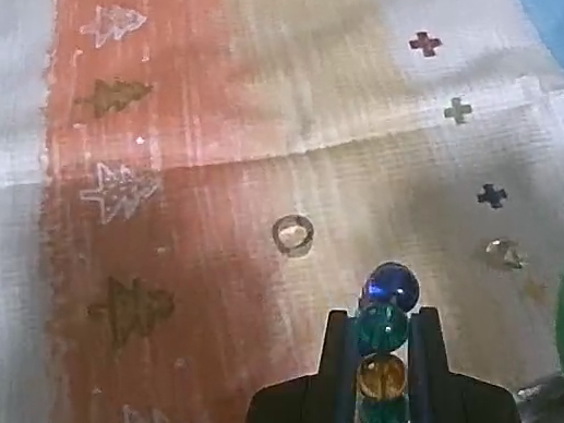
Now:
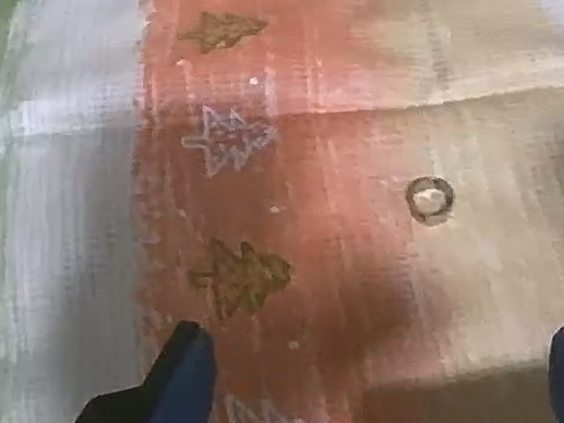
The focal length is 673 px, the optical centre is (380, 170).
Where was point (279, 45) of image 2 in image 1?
[162, 107]
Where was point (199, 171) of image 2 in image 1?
[95, 220]
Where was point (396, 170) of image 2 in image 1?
[263, 211]
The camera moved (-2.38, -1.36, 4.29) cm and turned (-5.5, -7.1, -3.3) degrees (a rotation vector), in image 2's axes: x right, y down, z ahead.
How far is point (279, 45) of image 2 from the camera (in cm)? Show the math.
In image 1: (162, 107)
Lens distortion: too large to triangulate
Depth by eye: about 32.3 cm
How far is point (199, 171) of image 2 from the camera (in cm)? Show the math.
In image 1: (95, 220)
Lens distortion: too large to triangulate
Depth by eye: about 28.5 cm
